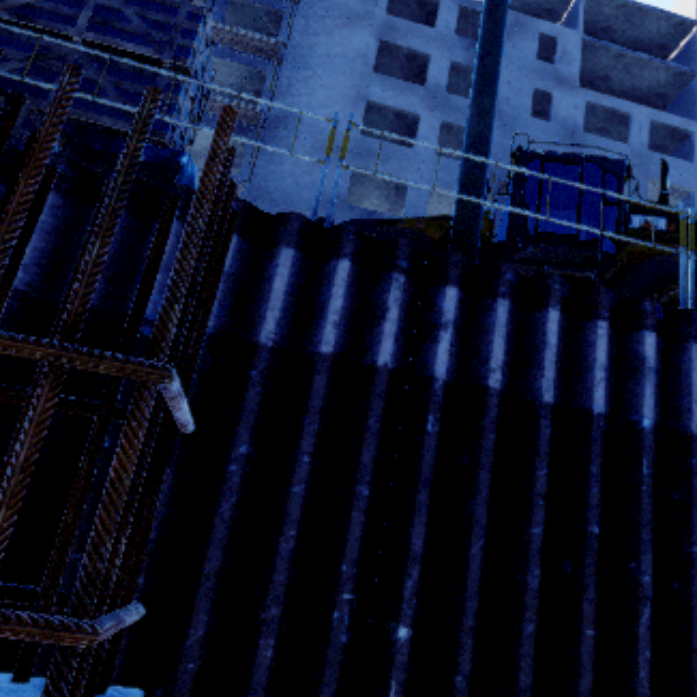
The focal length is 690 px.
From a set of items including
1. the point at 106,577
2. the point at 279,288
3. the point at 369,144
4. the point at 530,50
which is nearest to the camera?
the point at 106,577

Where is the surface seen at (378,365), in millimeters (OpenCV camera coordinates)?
(286, 127, 5861)

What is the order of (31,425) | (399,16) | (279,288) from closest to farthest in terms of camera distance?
(31,425)
(279,288)
(399,16)

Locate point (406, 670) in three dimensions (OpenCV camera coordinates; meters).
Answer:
(0.46, 2.38, 5.24)

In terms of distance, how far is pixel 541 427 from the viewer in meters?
5.90

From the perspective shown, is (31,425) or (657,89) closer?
(31,425)

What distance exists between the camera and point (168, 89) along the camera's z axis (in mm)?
7410

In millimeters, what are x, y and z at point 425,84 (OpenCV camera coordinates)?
(4273, -14246, 35831)

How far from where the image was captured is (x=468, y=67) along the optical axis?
3652 cm

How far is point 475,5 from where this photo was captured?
37632 millimetres

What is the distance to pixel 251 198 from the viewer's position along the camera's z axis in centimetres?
3231

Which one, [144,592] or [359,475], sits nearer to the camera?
[144,592]

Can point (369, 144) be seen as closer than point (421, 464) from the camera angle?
No

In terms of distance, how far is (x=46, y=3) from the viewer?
7.43 m

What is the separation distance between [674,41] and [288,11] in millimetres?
25317

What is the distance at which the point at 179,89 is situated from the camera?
7.43 metres

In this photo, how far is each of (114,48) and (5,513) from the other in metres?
7.41

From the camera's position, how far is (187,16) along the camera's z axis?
765 centimetres

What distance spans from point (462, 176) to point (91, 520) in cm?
491

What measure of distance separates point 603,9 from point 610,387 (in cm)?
4312

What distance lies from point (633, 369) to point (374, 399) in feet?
8.32

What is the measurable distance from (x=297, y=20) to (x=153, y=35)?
3133 centimetres

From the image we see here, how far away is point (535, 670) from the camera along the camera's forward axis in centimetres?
538
